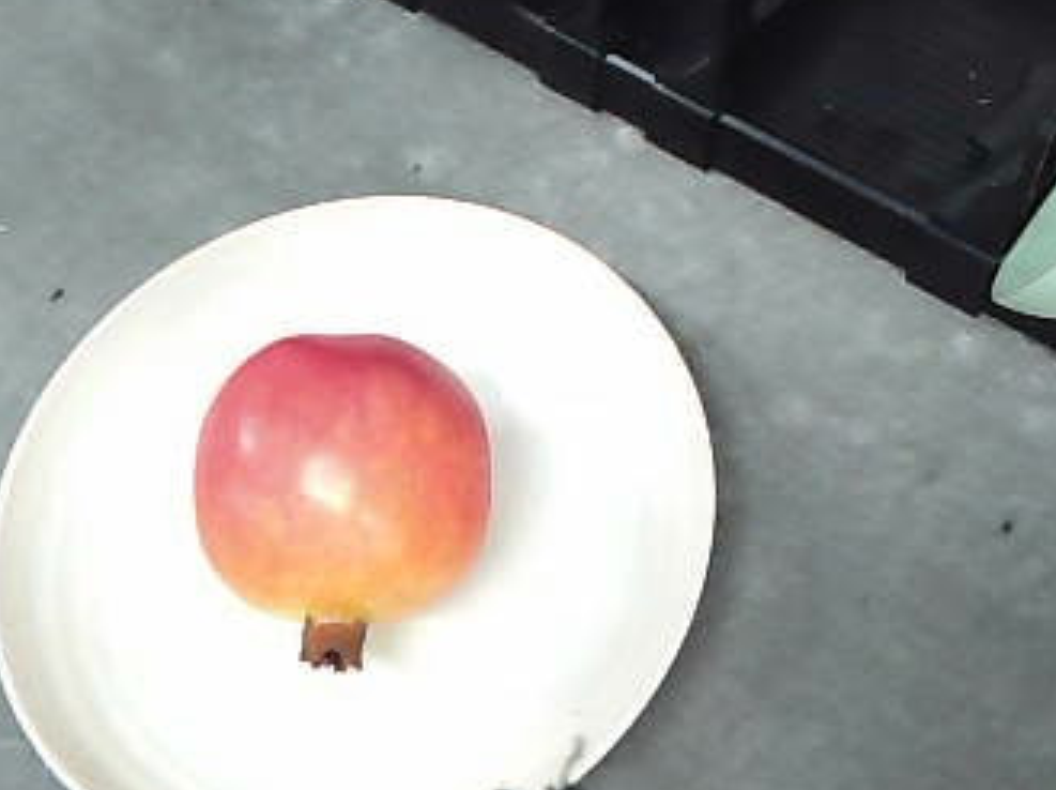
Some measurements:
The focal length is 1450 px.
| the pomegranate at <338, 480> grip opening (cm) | 7.8 |
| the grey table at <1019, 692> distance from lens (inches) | 14.6 |
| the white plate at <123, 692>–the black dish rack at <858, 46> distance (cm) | 29.6 |
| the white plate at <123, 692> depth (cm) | 39.9 |
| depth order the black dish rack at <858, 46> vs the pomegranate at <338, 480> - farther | black dish rack |
